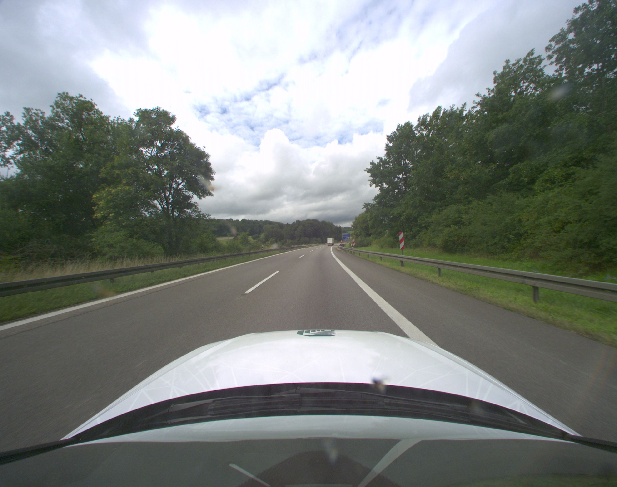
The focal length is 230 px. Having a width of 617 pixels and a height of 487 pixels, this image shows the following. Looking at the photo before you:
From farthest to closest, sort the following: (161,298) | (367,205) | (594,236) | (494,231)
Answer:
(367,205), (494,231), (594,236), (161,298)

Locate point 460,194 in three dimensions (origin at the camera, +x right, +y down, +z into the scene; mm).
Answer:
(12677, -4079, 19832)

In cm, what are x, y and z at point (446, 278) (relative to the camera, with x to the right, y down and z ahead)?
(507, 136, 875)

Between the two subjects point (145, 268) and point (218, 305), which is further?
point (145, 268)

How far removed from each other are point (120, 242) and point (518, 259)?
69.5 feet

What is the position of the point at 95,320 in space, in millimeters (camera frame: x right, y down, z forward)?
(-4463, 1594, 4749)

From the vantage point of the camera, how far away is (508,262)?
37.0 ft

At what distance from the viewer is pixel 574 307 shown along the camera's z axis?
4.73m

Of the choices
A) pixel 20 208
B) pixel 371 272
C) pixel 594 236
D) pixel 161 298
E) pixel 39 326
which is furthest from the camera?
pixel 20 208

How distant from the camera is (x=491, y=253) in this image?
1373 centimetres

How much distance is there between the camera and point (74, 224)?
68.2 feet

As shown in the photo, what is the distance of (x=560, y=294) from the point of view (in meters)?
5.56

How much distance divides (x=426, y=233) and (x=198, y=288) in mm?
21195

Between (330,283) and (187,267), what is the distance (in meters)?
8.41

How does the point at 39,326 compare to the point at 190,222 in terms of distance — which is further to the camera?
the point at 190,222

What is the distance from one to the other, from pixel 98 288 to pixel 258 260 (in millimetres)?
14735

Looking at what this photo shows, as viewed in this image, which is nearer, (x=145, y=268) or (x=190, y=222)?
(x=145, y=268)

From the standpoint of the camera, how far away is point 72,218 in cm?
2134

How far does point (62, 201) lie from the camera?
18.9 metres

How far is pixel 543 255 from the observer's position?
31.5 feet

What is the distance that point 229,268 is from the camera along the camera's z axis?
47.5 ft

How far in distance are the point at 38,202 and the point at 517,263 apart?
32.3 meters

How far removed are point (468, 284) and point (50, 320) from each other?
1102 centimetres
